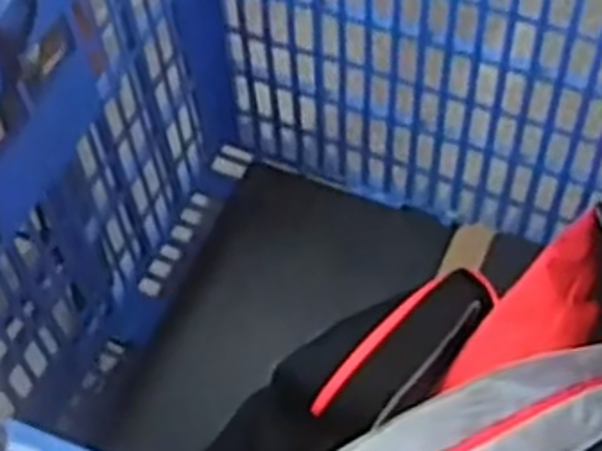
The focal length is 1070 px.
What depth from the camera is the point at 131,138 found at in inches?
45.14

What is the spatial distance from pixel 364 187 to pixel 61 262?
0.390 metres

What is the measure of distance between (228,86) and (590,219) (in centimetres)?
45.2

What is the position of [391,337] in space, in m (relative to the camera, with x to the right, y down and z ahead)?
(0.099, 0.122, 1.159)

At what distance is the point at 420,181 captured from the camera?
4.138 ft

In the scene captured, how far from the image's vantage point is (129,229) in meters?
1.213

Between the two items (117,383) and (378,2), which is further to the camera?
(117,383)

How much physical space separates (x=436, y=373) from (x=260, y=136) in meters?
0.380

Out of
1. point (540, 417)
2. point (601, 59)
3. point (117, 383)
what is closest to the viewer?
point (601, 59)

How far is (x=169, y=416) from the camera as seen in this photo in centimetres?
125.2

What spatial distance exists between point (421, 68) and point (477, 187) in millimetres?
173

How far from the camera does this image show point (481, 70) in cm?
108.8

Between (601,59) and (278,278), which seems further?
(278,278)

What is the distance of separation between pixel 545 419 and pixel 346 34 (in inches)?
18.02

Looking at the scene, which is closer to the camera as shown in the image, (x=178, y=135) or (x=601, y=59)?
(x=601, y=59)

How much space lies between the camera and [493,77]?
1.092 m

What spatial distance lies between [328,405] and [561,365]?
253mm

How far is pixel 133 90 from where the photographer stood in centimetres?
112.3

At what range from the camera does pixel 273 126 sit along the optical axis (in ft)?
4.264

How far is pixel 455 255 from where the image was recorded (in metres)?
1.270

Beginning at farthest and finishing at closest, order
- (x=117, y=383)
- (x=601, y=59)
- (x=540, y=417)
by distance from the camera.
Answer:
(x=117, y=383) > (x=540, y=417) > (x=601, y=59)

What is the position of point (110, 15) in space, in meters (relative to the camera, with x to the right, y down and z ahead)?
(-0.179, -0.197, 1.035)

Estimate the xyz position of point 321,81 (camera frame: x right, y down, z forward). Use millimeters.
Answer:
(24, -160, 1207)
